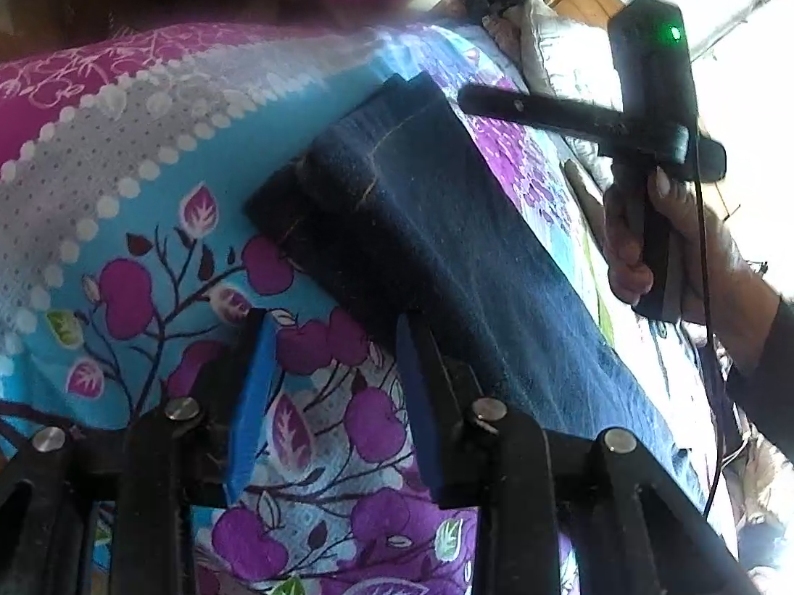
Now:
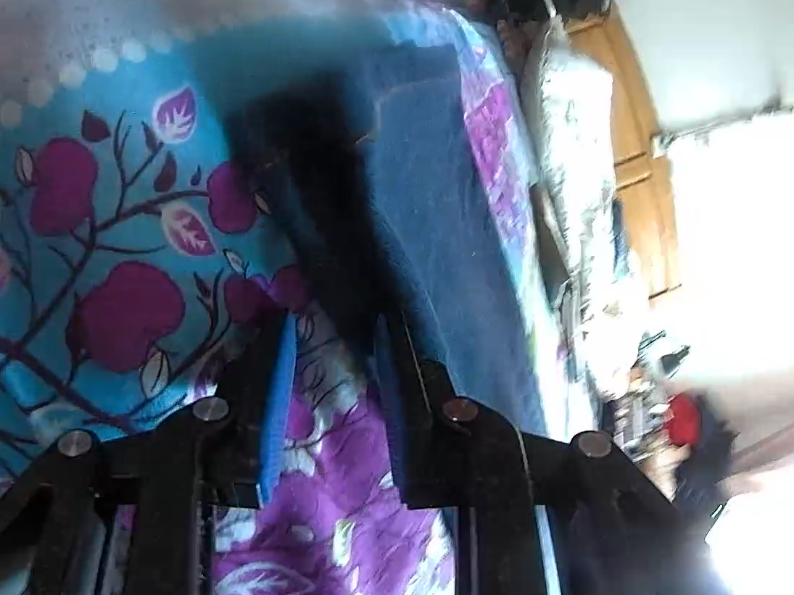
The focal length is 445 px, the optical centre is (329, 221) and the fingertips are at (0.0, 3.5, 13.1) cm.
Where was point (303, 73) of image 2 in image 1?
[295, 142]
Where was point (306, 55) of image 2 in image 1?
[298, 127]
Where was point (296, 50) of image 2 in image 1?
[288, 125]
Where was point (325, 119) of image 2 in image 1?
[318, 192]
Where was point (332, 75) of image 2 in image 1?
[315, 150]
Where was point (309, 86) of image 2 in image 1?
[302, 164]
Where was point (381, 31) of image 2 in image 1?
[366, 77]
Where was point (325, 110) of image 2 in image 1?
[316, 184]
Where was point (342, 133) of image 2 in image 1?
[343, 197]
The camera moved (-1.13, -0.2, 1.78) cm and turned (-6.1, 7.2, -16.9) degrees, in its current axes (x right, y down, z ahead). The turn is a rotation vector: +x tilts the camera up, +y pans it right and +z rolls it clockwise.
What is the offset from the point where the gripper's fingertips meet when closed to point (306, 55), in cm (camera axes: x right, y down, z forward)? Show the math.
Match in image 1: (298, 127)
Lens distortion: small
Without the rotation = (298, 127) rotated by (6.1, -7.2, 16.9) degrees = (277, 62)
Disparity in x = 277 - 306 = -29 px
Pixels from centre = 277 - 329 = -52 px
Depth = (focal length · move right - pixels from centre · move ahead) / disparity = (445 · (-1.13) - (-52) · 1.78) / (-29) = (-502.85 - (-92.56)) / (-29) = -410.29 / (-29) = 14.1 cm
Right of the camera ≈ -0.8 cm
Down from the camera ≈ -5.6 cm
From the fingertips = (right, down, depth) - fingertips = (-0.8, -5.6, 14.1) - (0.0, 3.5, 13.1) = (-0.8, -9.1, 1.0) cm
Between the fingers? no
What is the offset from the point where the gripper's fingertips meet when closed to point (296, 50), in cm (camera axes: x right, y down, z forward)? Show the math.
Match in image 1: (288, 125)
Lens distortion: small
Without the rotation = (288, 125) rotated by (6.1, -7.2, 16.9) degrees = (268, 56)
Disparity in x = 268 - 296 = -28 px
Pixels from centre = 268 - 329 = -61 px
Depth = (focal length · move right - pixels from centre · move ahead) / disparity = (445 · (-1.13) - (-61) · 1.78) / (-28) = (-502.85 - (-108.58)) / (-28) = -394.27 / (-28) = 14.1 cm
Right of the camera ≈ -1.1 cm
Down from the camera ≈ -5.7 cm
From the fingertips = (right, down, depth) - fingertips = (-1.1, -5.7, 14.1) - (0.0, 3.5, 13.1) = (-1.1, -9.2, 1.0) cm
Between the fingers? no
